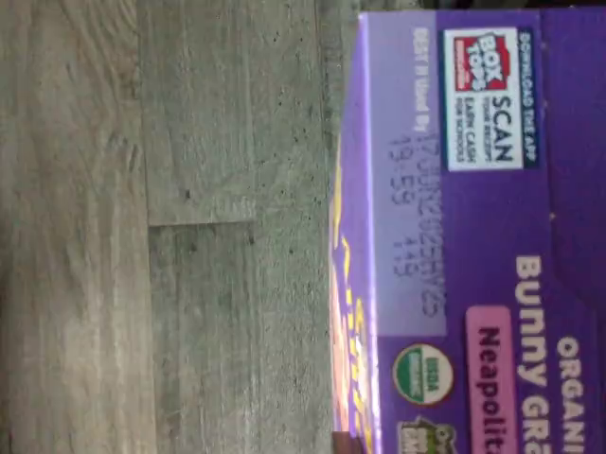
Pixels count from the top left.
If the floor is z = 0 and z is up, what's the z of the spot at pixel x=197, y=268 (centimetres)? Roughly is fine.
The spot at pixel x=197, y=268 is 0 centimeters above the floor.
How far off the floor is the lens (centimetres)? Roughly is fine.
The lens's height over the floor is 45 centimeters.
